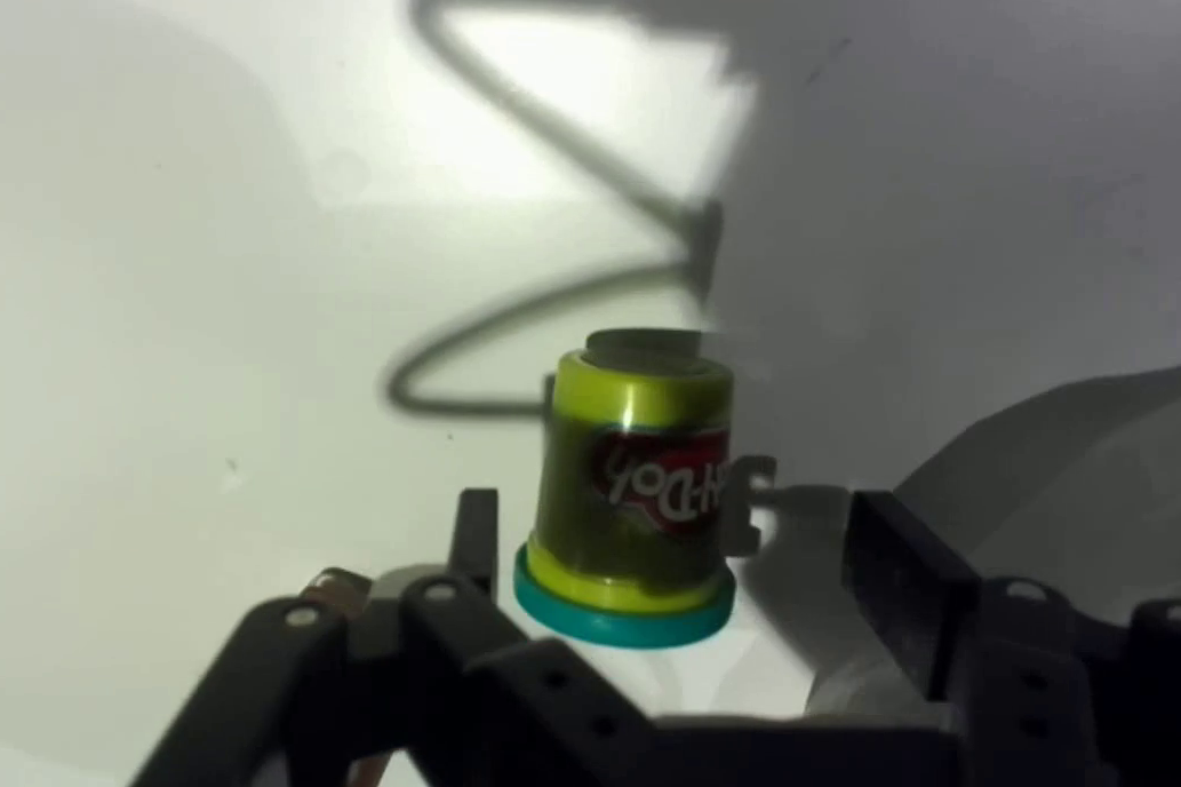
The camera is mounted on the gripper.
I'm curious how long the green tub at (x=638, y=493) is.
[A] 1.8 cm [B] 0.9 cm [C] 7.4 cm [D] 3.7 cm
C

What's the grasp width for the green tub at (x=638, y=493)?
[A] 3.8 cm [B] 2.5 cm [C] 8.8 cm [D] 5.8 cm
A

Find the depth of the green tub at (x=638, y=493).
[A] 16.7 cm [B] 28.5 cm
A

